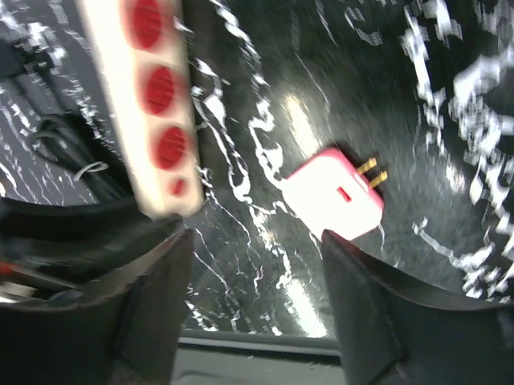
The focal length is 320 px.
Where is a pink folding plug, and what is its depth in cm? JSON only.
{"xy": [329, 192], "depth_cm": 22.5}
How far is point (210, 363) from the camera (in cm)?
46.1
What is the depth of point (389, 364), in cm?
7.2
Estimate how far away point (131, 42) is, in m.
0.19
